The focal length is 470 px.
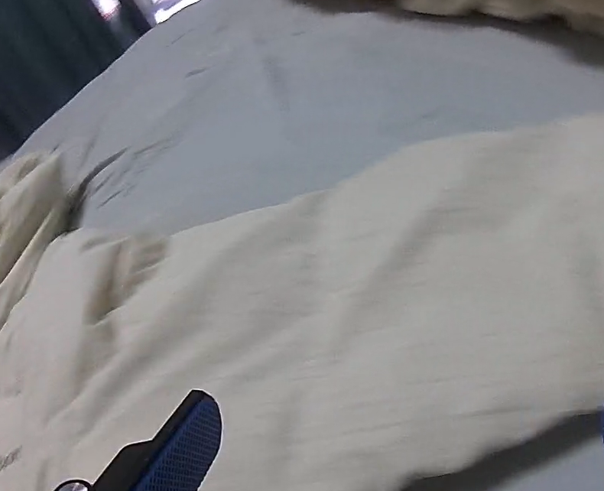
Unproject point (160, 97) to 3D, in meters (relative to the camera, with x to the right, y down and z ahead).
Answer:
(-0.211, -0.208, 0.633)

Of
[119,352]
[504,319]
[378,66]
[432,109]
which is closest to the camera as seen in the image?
[504,319]

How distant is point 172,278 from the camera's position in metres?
0.285

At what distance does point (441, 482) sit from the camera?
16.5cm

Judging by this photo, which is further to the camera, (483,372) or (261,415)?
(261,415)

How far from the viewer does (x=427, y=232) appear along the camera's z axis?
0.235 meters

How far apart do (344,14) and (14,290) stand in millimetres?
498

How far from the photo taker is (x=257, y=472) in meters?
0.178

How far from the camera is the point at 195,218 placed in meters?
0.386

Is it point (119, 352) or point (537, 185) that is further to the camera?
point (119, 352)

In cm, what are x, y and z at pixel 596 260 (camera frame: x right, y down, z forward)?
(12.8, 0.6, 17.7)

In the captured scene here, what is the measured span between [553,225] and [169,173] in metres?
0.370

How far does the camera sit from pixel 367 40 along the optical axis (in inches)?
19.10

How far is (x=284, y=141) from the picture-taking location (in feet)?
1.322

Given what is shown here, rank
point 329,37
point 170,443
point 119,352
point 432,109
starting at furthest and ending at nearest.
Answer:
point 329,37 → point 432,109 → point 119,352 → point 170,443

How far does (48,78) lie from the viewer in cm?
214.5

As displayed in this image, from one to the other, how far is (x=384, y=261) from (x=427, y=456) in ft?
0.343

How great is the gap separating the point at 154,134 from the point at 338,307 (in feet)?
1.325

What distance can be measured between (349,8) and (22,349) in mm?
535

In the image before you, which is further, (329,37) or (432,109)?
(329,37)

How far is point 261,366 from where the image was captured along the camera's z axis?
0.223 m

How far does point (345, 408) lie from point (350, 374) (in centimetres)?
1.7

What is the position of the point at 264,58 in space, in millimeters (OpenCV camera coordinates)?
(-55, -231, 556)
